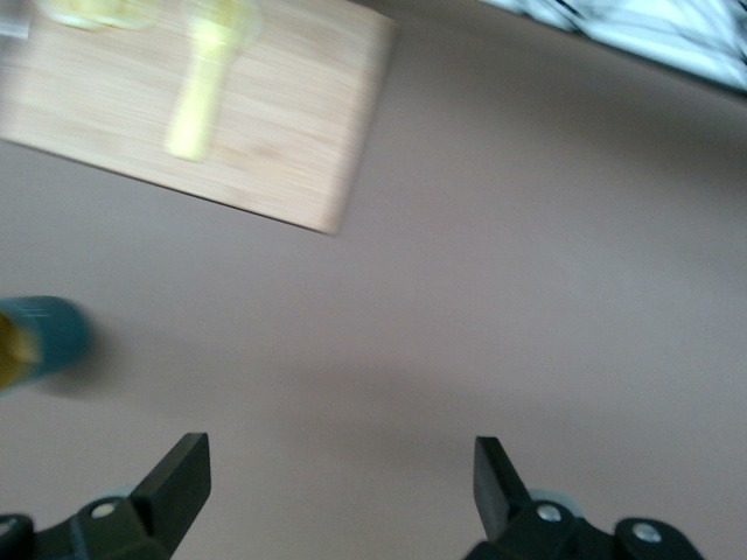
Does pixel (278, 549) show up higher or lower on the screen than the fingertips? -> lower
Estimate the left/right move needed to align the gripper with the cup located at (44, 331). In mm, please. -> left: 289 mm
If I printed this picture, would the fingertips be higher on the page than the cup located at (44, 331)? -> no
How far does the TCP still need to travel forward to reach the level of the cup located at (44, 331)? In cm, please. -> 24.7 cm
